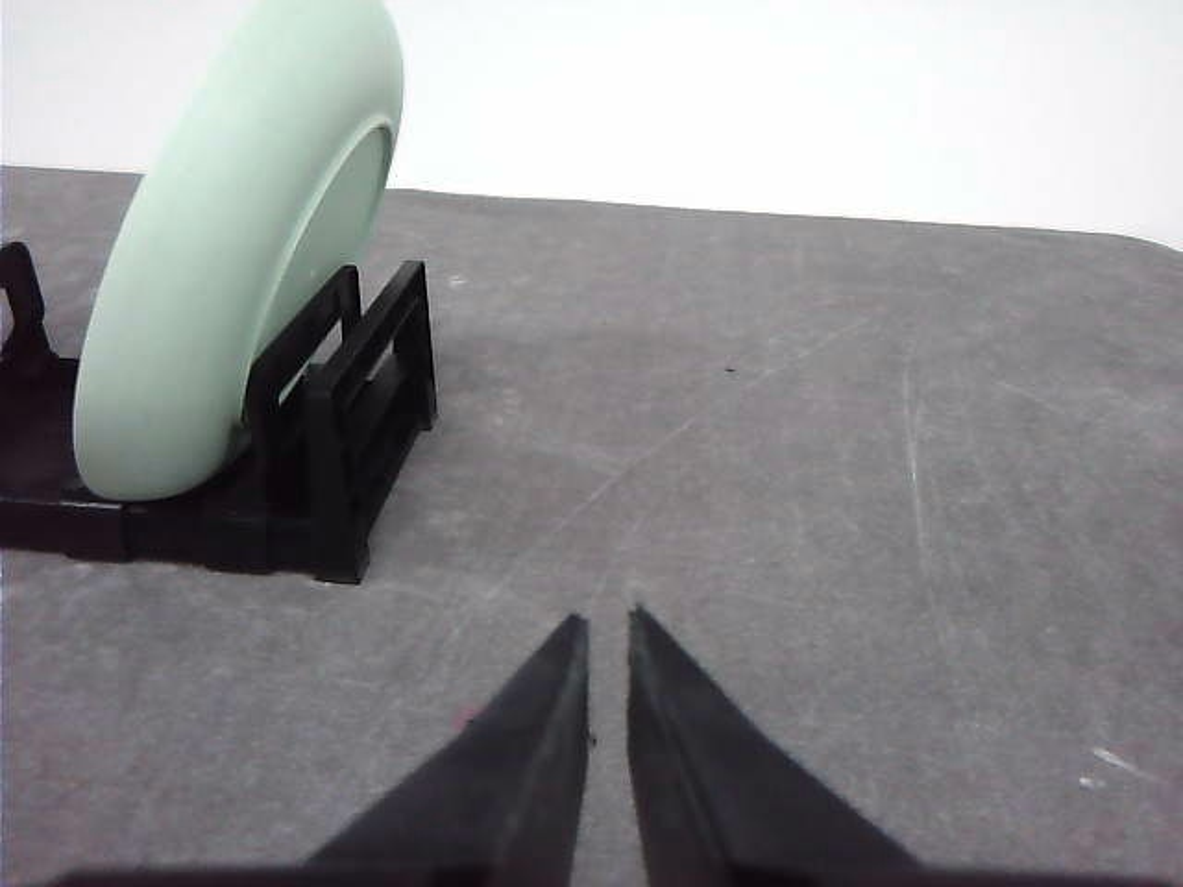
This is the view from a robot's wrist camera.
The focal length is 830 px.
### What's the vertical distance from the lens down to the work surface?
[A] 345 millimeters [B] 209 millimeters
[B] 209 millimeters

